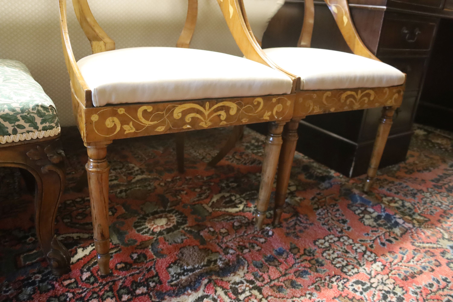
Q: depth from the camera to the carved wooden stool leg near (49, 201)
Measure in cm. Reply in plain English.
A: The distance from the camera to the carved wooden stool leg near (49, 201) is 107.1 centimetres.
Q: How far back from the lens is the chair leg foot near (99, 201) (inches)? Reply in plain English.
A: Looking through the camera, the chair leg foot near (99, 201) is about 41.4 inches away.
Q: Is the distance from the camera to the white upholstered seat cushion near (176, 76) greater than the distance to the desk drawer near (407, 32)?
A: No.
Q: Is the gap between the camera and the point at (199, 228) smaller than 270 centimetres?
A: Yes.
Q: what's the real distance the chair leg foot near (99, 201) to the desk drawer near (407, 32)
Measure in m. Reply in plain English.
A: The real-world distance between the chair leg foot near (99, 201) and the desk drawer near (407, 32) is approximately 1.267 metres.
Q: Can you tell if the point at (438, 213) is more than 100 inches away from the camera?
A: No.
